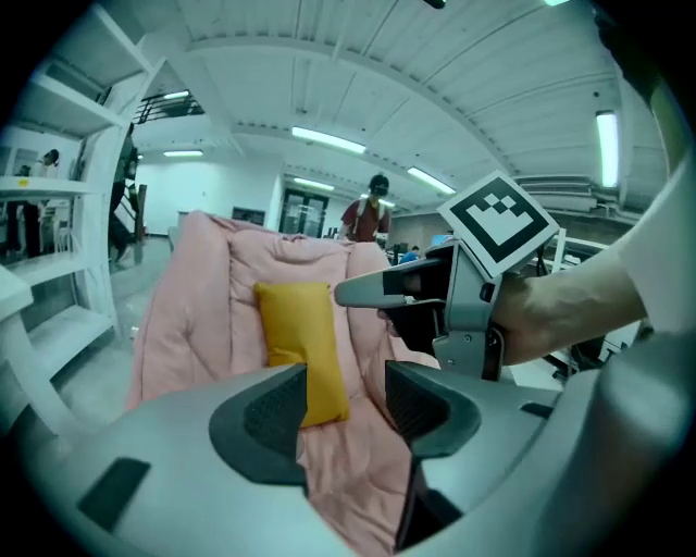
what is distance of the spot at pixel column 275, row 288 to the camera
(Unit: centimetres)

36.0 centimeters.

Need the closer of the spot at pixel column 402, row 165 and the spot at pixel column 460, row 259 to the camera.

The spot at pixel column 460, row 259.

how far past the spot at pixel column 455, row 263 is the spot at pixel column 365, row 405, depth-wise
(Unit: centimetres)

29.2 centimeters.

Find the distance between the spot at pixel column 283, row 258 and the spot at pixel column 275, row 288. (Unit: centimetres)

11.5 centimeters.

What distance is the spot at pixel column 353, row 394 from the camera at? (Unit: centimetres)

42.4 centimeters.

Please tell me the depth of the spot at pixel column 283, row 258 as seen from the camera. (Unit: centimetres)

44.0 centimeters.

